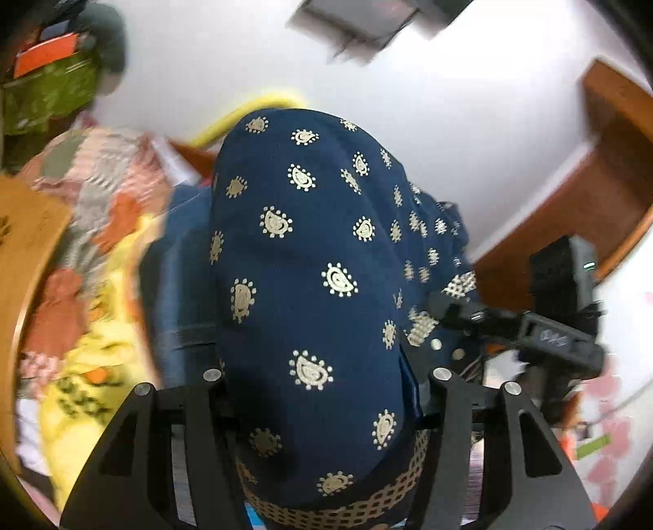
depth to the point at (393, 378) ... 7 cm
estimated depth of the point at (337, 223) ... 9 cm
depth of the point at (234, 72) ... 81 cm
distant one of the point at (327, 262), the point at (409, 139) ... the point at (409, 139)
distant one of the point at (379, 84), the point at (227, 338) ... the point at (379, 84)
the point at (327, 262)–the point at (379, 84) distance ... 124 cm
